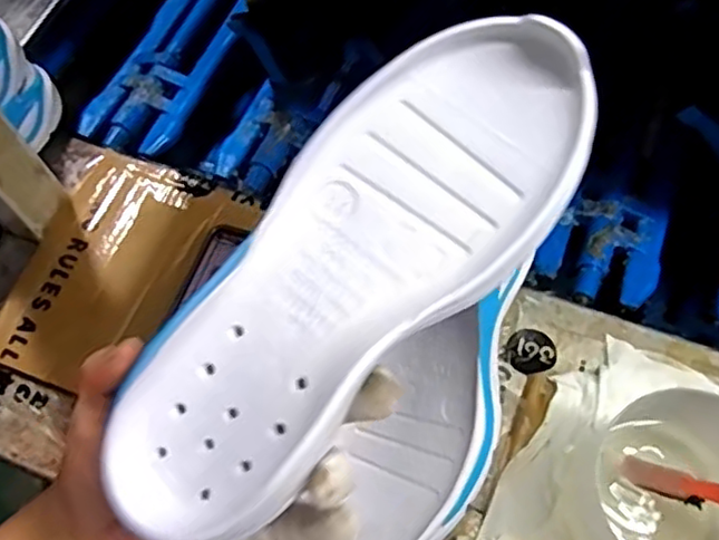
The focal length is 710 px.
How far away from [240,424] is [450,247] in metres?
0.11

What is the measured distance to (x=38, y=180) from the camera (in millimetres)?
515

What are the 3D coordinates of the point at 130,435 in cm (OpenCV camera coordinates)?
(-8.9, 6.4, 27.9)

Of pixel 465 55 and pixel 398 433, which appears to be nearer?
pixel 465 55

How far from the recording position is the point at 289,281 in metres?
0.28

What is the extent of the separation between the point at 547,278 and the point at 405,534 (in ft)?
0.80

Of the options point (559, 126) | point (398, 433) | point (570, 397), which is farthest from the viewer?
point (570, 397)

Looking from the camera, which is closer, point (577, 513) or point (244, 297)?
point (244, 297)

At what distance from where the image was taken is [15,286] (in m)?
0.52

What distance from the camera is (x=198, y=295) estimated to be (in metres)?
0.27

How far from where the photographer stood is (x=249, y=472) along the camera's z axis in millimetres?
274

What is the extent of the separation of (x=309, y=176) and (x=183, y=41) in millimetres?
470

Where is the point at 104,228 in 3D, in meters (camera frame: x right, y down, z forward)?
(-0.191, -0.031, 0.536)

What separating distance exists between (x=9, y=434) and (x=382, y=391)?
0.33m

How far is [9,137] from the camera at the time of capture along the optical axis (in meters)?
0.47

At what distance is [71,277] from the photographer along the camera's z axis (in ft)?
1.71

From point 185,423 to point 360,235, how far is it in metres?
0.10

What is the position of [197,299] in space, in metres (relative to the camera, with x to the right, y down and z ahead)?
(-0.060, 0.011, 0.267)

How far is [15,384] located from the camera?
0.49 metres

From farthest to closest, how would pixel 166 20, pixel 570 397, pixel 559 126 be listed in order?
pixel 166 20
pixel 570 397
pixel 559 126

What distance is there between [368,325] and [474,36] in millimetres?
115

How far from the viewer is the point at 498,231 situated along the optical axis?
0.867ft
